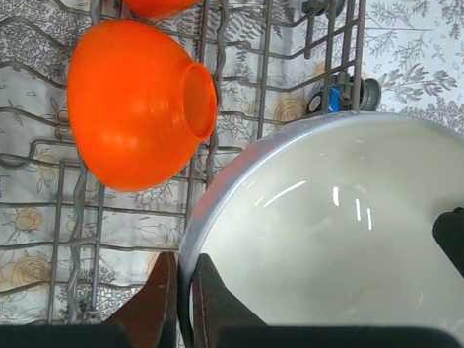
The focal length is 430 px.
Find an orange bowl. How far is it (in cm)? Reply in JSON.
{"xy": [140, 91], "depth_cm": 23.9}
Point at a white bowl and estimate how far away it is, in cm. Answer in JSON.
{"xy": [320, 208], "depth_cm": 17.6}
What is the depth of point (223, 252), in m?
0.162
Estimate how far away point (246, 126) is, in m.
0.364
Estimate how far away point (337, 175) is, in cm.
16.7
